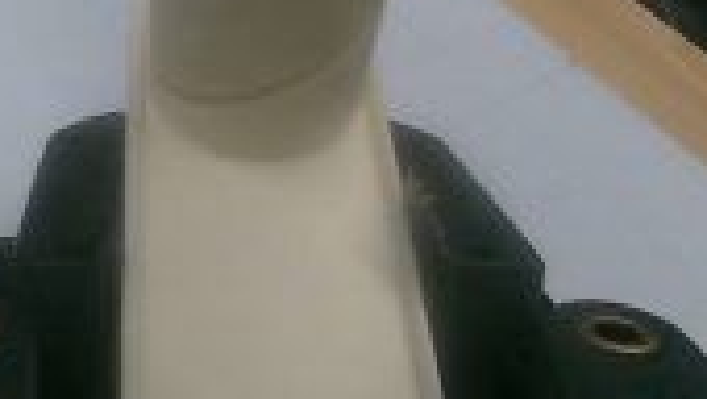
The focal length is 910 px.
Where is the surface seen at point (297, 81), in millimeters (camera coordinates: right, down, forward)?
(-6, -12, 94)

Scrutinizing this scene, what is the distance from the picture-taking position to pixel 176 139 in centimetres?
9.4

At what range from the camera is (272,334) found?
3.23 inches

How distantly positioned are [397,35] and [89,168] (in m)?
0.252

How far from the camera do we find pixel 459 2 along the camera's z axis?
35.9cm

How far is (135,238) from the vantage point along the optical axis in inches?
3.39

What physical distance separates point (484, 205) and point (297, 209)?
0.71 inches

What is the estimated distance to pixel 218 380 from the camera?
7.9 centimetres

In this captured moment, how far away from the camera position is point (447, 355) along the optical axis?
0.275 feet

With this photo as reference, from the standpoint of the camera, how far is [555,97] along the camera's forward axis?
13.36 inches

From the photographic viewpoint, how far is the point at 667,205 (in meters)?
0.321

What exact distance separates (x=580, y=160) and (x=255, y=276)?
0.250m

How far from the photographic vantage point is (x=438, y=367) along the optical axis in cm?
8.4

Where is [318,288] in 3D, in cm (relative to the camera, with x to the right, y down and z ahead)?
(-0.4, 0.8, 8.6)

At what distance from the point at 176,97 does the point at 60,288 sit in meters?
0.028

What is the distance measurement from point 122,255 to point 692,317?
0.786 feet

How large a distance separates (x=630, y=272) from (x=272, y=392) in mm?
233

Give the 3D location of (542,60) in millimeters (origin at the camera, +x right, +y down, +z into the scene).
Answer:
(67, -52, 352)
